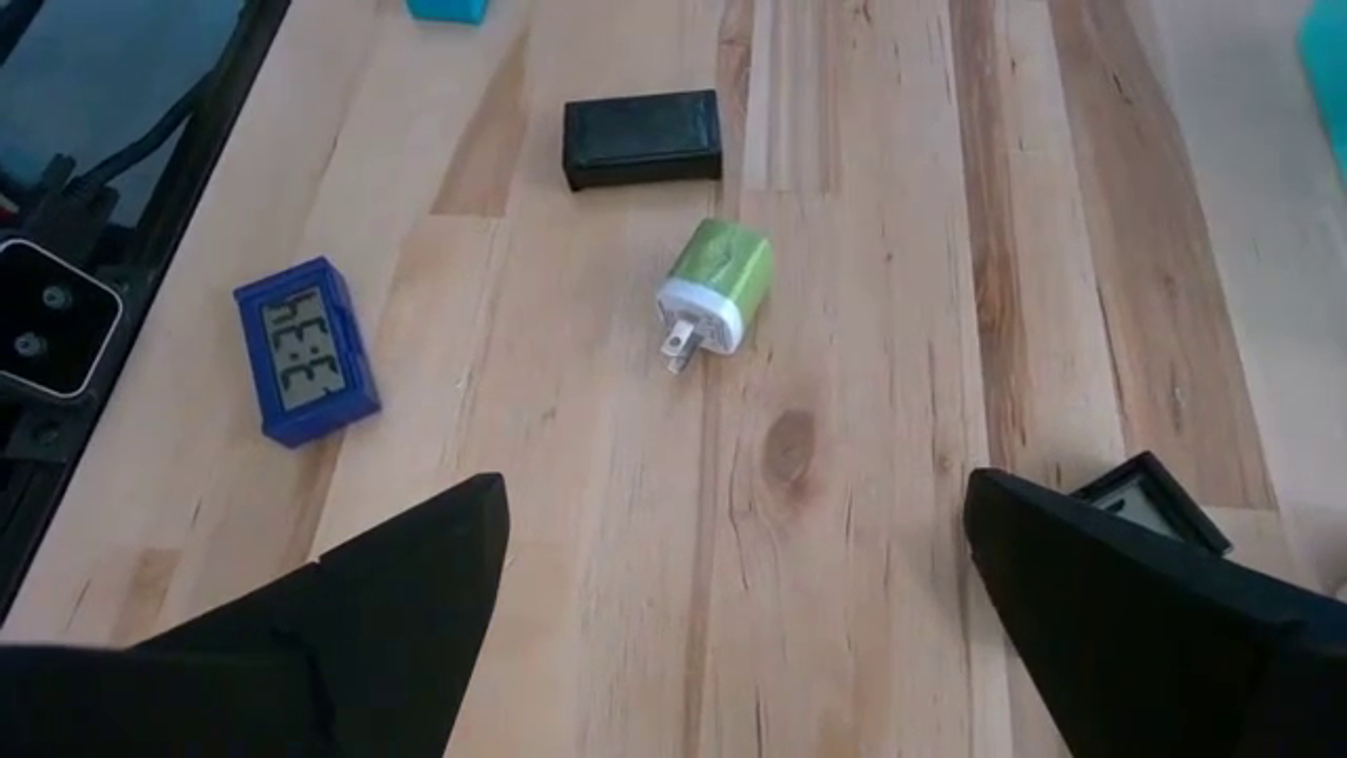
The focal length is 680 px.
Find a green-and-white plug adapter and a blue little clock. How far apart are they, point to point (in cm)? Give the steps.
Green-and-white plug adapter: at (718, 283), depth ≈ 22.2 cm
Blue little clock: at (306, 348), depth ≈ 24.0 cm
Gap across the image ≈ 14.7 cm
Depth gap = 24.0 - 22.2 = 1.8 cm
Total distance = sqrt(gap across the image^2 + depth gap^2) = sqrt(14.7^2 + 1.8^2) = 14.8 cm
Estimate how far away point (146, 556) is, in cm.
22.5
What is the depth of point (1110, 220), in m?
0.260
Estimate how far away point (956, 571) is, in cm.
21.1
